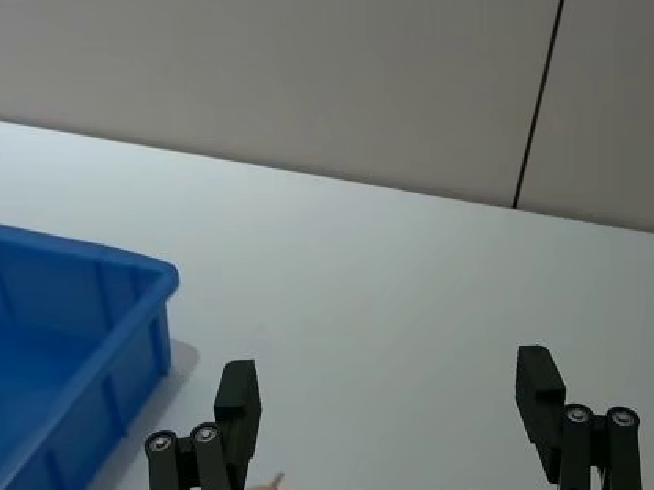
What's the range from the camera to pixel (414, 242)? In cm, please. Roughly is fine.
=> Approximately 53cm
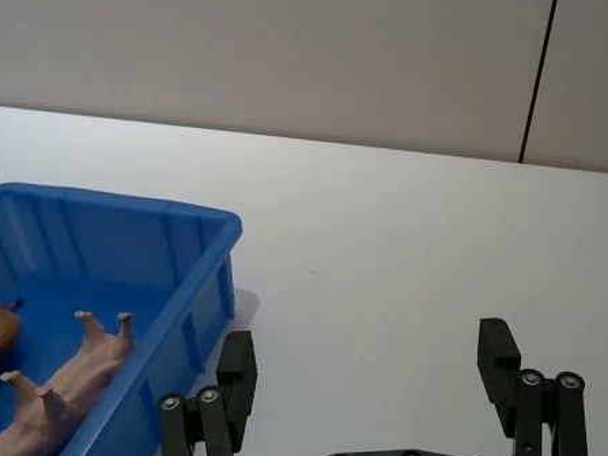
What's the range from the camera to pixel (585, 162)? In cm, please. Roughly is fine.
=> Approximately 54cm
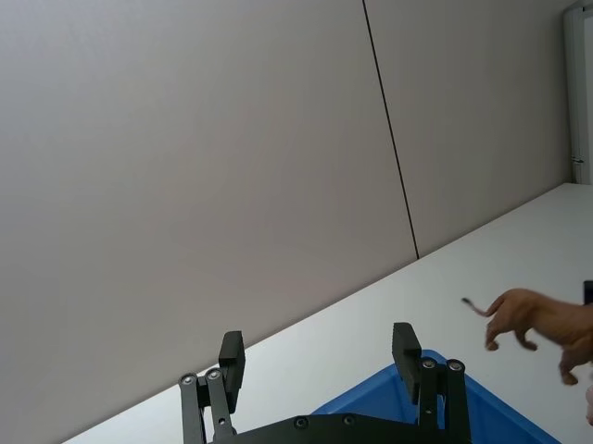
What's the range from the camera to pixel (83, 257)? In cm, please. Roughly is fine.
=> Approximately 47cm
